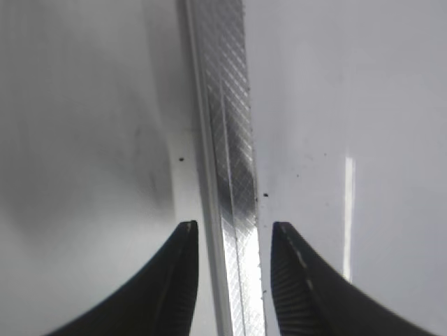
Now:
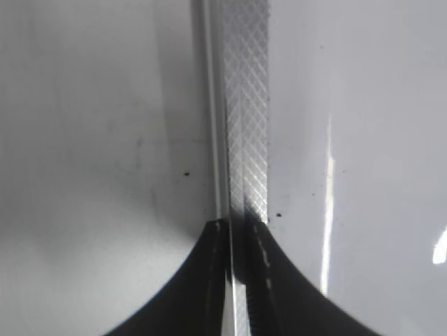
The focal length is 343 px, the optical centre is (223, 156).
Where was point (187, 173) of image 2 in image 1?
[182, 159]
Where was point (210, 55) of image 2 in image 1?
[197, 52]
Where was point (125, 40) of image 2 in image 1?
[122, 41]
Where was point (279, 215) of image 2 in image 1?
[265, 195]
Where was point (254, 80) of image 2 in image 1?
[236, 73]
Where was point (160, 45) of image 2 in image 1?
[152, 45]
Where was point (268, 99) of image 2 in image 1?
[249, 89]
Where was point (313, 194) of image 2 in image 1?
[296, 177]
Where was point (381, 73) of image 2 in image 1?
[354, 64]
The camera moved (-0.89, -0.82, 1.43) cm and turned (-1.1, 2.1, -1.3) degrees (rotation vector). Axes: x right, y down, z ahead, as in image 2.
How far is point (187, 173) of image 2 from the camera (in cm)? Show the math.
In image 1: (182, 159)
Lens distortion: small
With the camera's turn undone = (182, 159) rotated by (1.1, -2.1, 1.3) degrees = (169, 151)
Disparity in y = 151 - 173 = -22 px
Pixels from centre = 151 - 156 = -5 px
Depth = (focal length · move down - pixels from centre · move ahead) / disparity = (343 · (-0.82) - (-5) · 1.43) / (-22) = (-281.26 - (-7.15)) / (-22) = -274.11 / (-22) = 12.5 cm
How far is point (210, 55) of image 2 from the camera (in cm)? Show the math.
In image 1: (197, 52)
Lens distortion: small
With the camera's turn undone = (197, 52) rotated by (1.1, -2.1, 1.3) degrees = (187, 44)
Disparity in x = 187 - 210 = -23 px
Pixels from centre = 187 - 223 = -36 px
Depth = (focal length · move right - pixels from centre · move ahead) / disparity = (343 · (-0.89) - (-36) · 1.43) / (-23) = (-305.27 - (-51.48)) / (-23) = -253.79 / (-23) = 11.0 cm
